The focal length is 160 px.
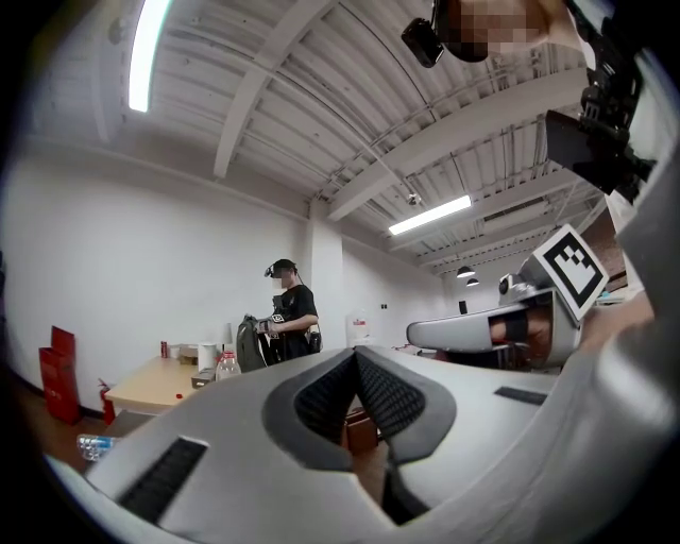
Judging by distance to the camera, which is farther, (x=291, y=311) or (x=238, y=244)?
(x=238, y=244)

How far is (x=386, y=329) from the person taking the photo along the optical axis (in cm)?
295.6

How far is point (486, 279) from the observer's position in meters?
3.972

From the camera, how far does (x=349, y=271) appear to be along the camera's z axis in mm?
2598

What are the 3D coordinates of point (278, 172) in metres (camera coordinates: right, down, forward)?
(-0.871, -1.215, 1.777)

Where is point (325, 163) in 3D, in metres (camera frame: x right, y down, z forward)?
(-0.263, -1.265, 1.723)

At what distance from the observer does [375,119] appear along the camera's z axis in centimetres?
121.8

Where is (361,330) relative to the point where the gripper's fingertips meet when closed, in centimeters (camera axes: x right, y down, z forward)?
(19.3, 83.2, 205.4)

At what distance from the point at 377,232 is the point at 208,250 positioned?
2988 millimetres

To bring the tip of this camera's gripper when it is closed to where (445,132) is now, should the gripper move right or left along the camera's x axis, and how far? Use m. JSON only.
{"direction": "right", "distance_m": 0.918}

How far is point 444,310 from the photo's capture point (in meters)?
4.961

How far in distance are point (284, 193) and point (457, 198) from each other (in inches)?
85.70

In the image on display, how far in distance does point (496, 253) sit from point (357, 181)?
188.94 inches

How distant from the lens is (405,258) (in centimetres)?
424.1

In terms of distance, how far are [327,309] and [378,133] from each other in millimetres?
2076

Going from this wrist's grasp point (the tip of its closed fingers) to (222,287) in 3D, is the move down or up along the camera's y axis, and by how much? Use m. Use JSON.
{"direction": "down", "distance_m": 0.135}

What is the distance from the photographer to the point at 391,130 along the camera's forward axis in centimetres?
131.2

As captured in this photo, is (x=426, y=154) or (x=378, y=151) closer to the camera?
(x=426, y=154)

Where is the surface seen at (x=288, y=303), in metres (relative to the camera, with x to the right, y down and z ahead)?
(-0.452, 0.271, 1.173)

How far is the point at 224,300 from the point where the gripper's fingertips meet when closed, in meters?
1.719

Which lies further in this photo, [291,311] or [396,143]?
[396,143]

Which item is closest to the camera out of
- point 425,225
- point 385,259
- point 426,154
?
point 426,154

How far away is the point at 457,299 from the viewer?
14.678 ft

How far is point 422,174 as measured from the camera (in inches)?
74.38

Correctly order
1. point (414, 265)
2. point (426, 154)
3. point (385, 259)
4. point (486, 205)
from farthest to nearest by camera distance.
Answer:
point (414, 265)
point (385, 259)
point (486, 205)
point (426, 154)

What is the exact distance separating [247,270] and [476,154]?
3.063 metres

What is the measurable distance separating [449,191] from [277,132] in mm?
2490
